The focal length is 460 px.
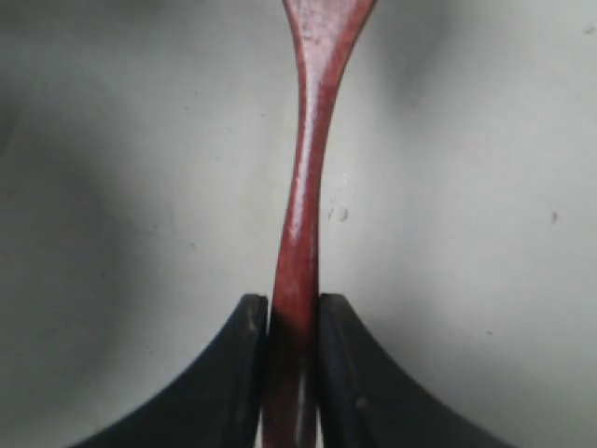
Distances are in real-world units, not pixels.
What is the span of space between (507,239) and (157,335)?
0.407 ft

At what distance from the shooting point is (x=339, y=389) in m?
0.082

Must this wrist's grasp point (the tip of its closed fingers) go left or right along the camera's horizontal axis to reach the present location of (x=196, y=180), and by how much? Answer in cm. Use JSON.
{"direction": "left", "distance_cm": 3.2}

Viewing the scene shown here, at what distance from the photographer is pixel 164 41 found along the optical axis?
146mm

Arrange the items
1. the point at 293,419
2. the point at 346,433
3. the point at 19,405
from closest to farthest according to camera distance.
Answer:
the point at 346,433, the point at 293,419, the point at 19,405

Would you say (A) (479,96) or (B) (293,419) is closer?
(B) (293,419)

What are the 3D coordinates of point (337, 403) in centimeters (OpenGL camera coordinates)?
(0.7, -3.6, -8.4)

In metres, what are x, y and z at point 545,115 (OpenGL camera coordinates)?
(0.086, 0.031, -0.162)

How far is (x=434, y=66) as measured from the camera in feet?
0.513

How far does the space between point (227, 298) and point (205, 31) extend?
0.087 meters

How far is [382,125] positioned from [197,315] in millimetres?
88

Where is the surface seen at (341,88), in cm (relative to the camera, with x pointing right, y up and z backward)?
(1.5, 3.9, -15.3)

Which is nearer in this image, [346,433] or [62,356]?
[346,433]

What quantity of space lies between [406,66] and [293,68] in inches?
1.50

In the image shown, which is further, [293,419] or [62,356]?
[62,356]

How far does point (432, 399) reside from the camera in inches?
2.86

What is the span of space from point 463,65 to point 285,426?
126mm

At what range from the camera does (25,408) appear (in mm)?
147

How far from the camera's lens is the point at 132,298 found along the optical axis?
0.490 ft

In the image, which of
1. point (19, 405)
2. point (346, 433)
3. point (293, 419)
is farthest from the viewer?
point (19, 405)

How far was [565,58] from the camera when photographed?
0.530 ft

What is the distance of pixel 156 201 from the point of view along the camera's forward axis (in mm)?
148

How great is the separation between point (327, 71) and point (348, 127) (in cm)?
5.0

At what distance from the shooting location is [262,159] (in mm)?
152

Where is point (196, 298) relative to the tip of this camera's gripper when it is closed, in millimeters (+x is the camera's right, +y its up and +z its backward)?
(-33, 1, -31)

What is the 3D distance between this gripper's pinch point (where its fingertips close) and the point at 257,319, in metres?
0.024

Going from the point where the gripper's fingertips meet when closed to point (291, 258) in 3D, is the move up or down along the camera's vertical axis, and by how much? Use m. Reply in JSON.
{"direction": "up", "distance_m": 0.020}
